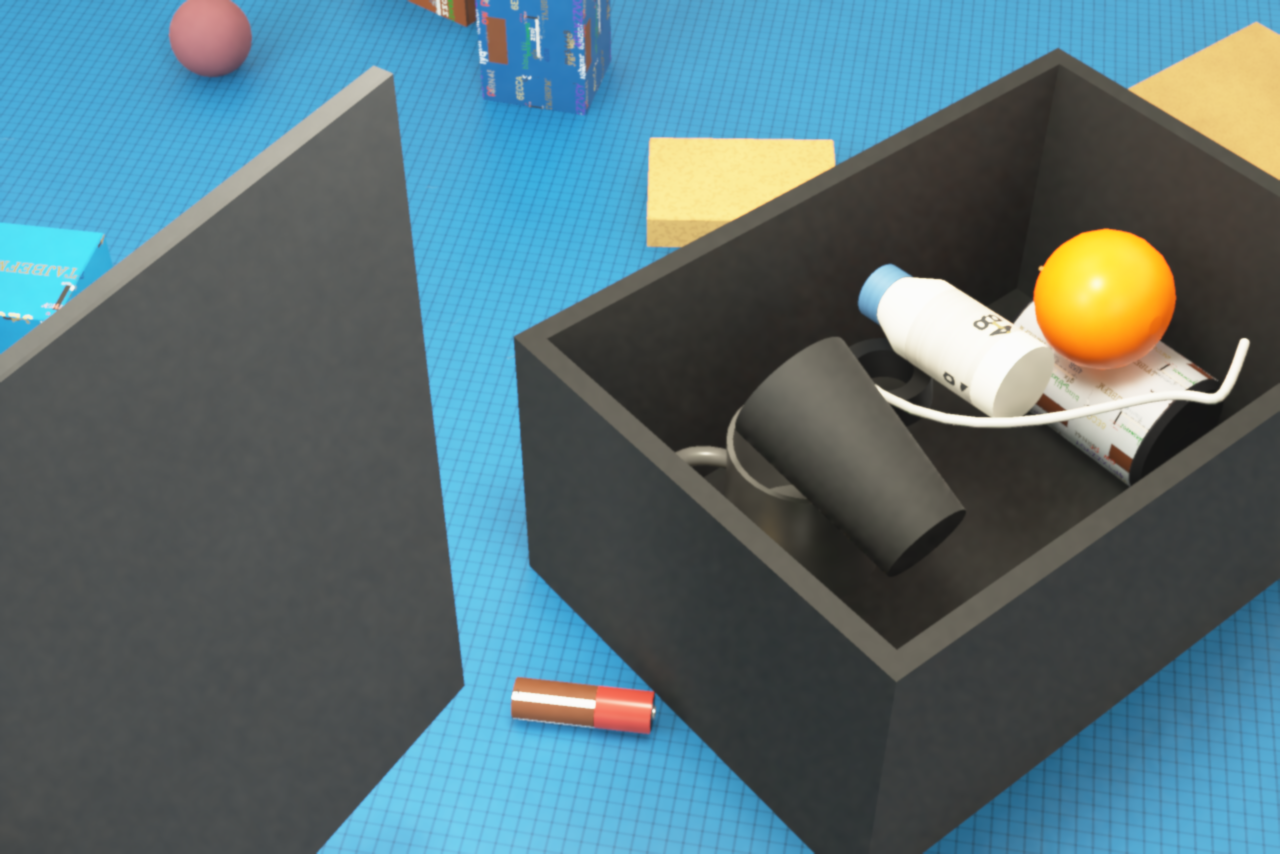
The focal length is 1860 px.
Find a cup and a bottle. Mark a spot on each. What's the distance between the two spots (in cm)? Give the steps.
Cup: pixel (851, 456), depth ≈ 87.8 cm
Bottle: pixel (958, 342), depth ≈ 91.6 cm
Gap across the image ≈ 7.9 cm
Depth gap = 91.6 - 87.8 = 3.8 cm
Straight-line distance = sqrt(gap across the image^2 + depth gap^2) = sqrt(7.9^2 + 3.8^2) = 8.8 cm
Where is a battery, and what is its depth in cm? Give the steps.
Position in the image: (583, 705)
Edge pixels: (512, 697), (655, 713)
Span in pixels = sqrt((655 - 512)^2 + (713 - 697)^2) = 144 px
Real span ≈ 7.2 cm
Distance from the camera = focal length * real span / span in pixels = 1860 * 7.2 / 144 = 93.0 cm
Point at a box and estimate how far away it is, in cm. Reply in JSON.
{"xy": [721, 181], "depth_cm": 120.1}
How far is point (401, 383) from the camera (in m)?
0.667
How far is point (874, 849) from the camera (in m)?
0.838
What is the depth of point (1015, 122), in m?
1.046
